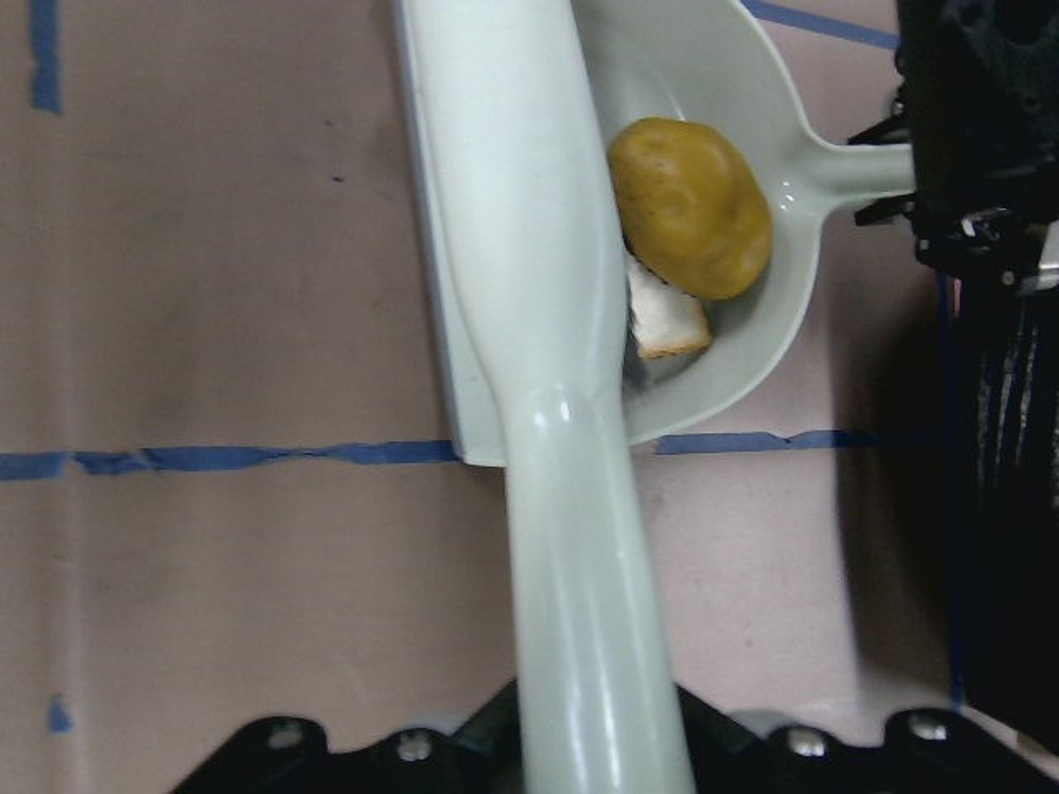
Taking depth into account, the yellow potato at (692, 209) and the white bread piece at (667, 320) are 59 mm apart.
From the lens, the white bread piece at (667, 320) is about 373 mm away.
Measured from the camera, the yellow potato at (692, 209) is 333 mm away.
